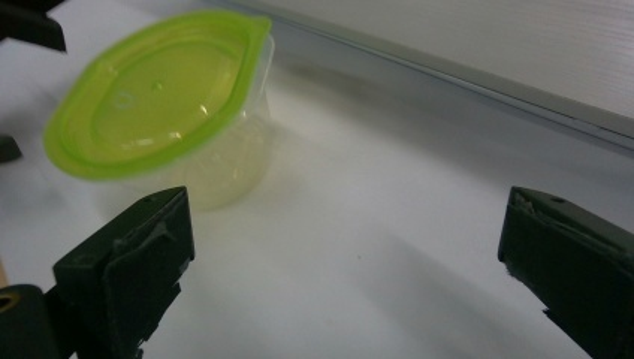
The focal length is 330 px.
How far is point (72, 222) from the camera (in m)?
0.201
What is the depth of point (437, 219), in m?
0.146
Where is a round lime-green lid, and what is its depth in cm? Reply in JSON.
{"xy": [159, 93], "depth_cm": 15.1}
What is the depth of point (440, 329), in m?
0.124
